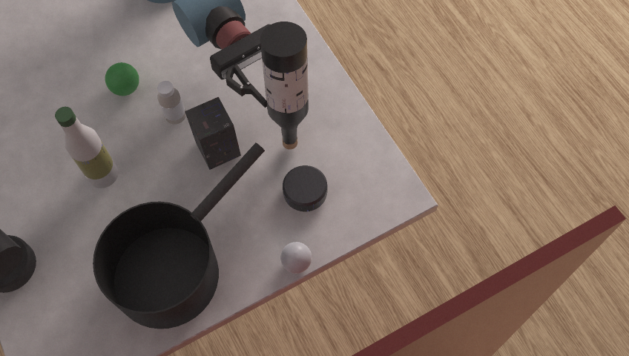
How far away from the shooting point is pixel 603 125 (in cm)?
215.6

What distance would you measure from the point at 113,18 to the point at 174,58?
180 millimetres

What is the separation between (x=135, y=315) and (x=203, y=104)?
0.40 meters

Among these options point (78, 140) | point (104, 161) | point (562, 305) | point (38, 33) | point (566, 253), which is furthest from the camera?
point (562, 305)

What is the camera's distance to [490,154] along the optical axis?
83.53 inches

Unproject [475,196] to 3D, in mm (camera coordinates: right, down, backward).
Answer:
(463, 52, -2065)

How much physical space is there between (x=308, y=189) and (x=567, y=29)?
1.36 meters

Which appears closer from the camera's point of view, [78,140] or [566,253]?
[566,253]

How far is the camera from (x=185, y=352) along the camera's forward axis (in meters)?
1.89

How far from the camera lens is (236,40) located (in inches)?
52.51

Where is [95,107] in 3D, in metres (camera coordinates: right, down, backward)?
(-0.451, -0.144, -1.478)

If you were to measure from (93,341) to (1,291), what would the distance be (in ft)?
0.65

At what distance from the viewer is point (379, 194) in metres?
1.38

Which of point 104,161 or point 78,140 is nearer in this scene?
point 78,140

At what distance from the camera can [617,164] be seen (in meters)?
2.10

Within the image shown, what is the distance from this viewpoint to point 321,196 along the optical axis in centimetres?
134.6

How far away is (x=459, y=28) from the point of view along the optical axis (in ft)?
7.61
